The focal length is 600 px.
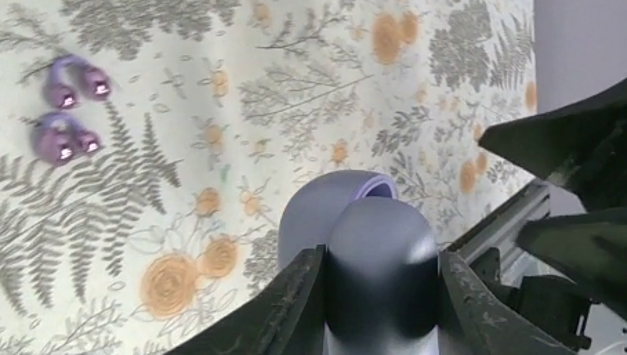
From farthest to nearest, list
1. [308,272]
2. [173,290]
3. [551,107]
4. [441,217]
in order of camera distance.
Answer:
[551,107] > [441,217] > [173,290] > [308,272]

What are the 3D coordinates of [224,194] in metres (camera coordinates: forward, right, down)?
(0.406, -0.058, 0.011)

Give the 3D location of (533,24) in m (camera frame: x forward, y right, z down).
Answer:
(0.800, 0.308, -0.215)

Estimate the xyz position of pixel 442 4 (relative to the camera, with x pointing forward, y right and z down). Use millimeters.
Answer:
(606, 135, -179)

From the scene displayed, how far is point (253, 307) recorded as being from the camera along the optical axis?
0.343 feet

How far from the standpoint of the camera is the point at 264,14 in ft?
1.383

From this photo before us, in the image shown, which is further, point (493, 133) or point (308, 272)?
point (493, 133)

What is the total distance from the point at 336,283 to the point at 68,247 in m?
0.235

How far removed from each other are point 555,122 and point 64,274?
27.8 centimetres

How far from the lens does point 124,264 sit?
1.164ft

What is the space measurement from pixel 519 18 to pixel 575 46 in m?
0.102

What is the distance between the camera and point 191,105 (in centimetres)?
38.2

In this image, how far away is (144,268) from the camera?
364mm

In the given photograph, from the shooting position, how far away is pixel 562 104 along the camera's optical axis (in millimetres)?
828

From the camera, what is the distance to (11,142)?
0.305 m

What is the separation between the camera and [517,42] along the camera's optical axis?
75.9 cm

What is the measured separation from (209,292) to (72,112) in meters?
0.145

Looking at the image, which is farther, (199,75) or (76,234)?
(199,75)

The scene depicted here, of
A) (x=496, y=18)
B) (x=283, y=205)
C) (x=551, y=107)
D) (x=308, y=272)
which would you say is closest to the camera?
(x=308, y=272)

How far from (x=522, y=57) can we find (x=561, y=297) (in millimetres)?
351

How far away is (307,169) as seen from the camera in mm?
468

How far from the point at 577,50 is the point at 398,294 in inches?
30.71

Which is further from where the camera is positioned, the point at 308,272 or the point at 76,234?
the point at 76,234
